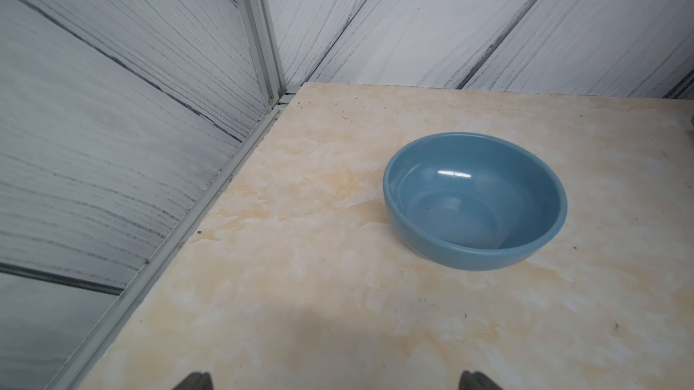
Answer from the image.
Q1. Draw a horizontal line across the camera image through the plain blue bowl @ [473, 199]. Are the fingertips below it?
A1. Yes.

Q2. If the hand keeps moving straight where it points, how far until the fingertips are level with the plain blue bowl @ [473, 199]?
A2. 138 millimetres along the approach axis.

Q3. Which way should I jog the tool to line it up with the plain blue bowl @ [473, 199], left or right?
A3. Looks like right.

